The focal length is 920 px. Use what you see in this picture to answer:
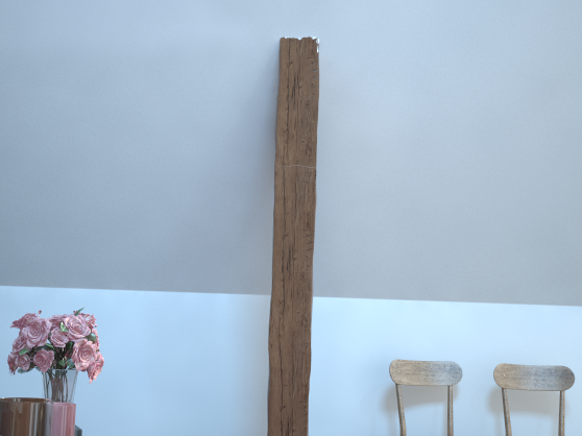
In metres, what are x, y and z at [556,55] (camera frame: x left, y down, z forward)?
(-0.97, -0.59, 3.43)

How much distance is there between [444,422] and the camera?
13.2 feet

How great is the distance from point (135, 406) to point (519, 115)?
202cm

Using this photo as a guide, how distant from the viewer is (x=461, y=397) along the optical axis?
4.03m

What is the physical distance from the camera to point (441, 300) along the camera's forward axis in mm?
4073

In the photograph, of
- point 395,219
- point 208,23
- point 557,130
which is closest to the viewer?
point 208,23

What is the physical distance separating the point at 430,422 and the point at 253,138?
1452 mm

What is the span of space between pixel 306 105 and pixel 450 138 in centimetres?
61

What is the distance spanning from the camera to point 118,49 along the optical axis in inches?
136

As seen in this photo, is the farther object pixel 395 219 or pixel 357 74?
pixel 395 219

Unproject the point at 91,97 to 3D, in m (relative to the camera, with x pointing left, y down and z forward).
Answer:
(0.78, -0.47, 3.56)

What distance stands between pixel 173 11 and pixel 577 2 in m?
1.44

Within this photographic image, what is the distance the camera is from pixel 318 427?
4.01 meters

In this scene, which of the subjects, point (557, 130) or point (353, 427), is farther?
point (353, 427)

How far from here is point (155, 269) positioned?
13.2ft

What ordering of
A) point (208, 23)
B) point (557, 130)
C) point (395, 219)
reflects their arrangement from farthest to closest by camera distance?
point (395, 219) > point (557, 130) > point (208, 23)

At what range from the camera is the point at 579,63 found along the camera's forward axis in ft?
11.3

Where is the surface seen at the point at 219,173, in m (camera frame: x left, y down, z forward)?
(0.29, -0.18, 3.74)

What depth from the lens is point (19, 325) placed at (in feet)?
7.51

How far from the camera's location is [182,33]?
341 cm

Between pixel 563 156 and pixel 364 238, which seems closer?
pixel 563 156

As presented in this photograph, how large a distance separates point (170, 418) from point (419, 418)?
1.08 metres

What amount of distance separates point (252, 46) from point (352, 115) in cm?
47
